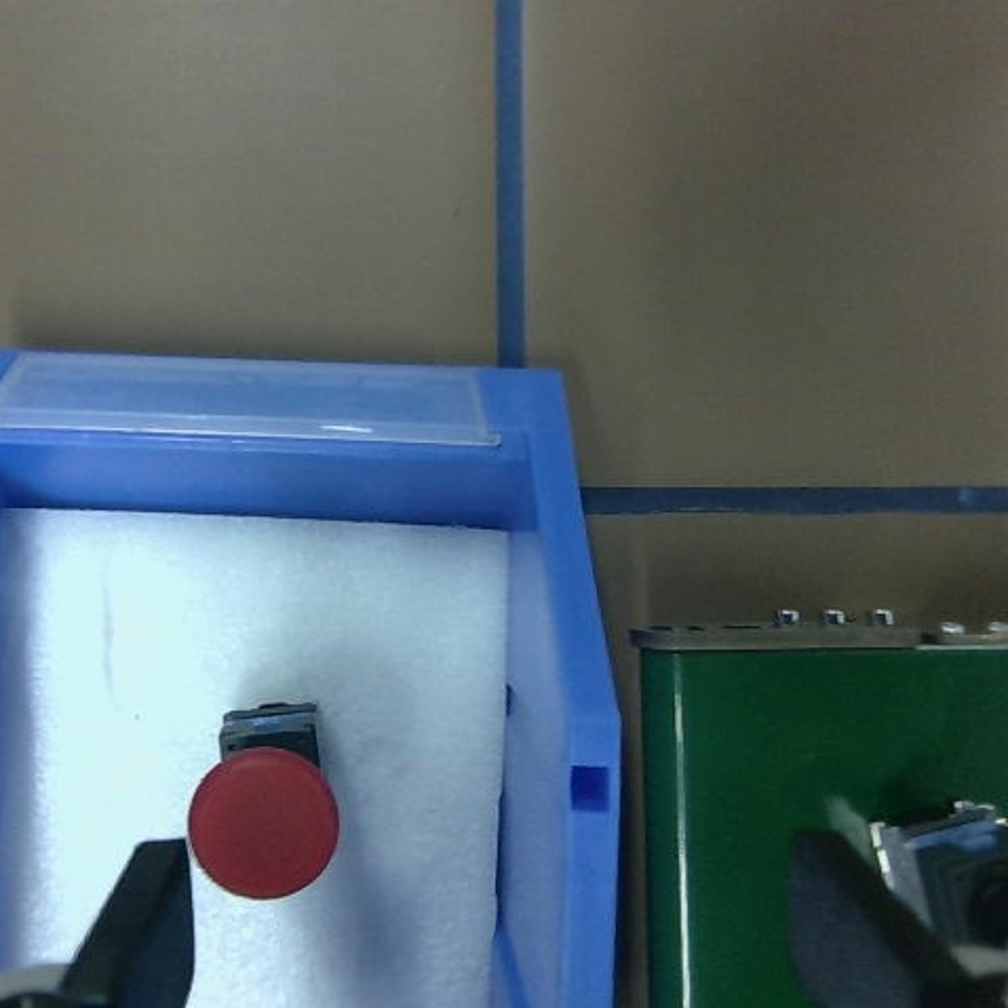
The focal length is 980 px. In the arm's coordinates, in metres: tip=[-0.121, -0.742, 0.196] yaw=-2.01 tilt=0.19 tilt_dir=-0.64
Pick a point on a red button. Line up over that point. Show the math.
Red button: pixel (262, 810)
Going straight down, the gripper lands at: (431, 719)
Gap right in the picture ≈ -0.047 m
Gap up in the picture ≈ -0.011 m
Picture right, in the arm's axes = (cos(yaw), sin(yaw)) = (cos(-2.01), sin(-2.01)) = (-0.425, -0.905)
Picture up, in the arm's axes = (-sin(yaw), cos(yaw)) = (0.905, -0.425)
Move = gap right × picture right + gap up × picture up = -0.047 × (-0.425, -0.905) + (-0.011) × (0.905, -0.425) = (0.010, 0.047) m
Target = tip + move = (-0.121, -0.742) + (0.010, 0.047) = (-0.111, -0.695) m
Length of the move = √(0.010² + 0.047²) = 0.048 m
Lined up to begin with (within 0.02 m)? 0.048 ≥ 0.02, so no
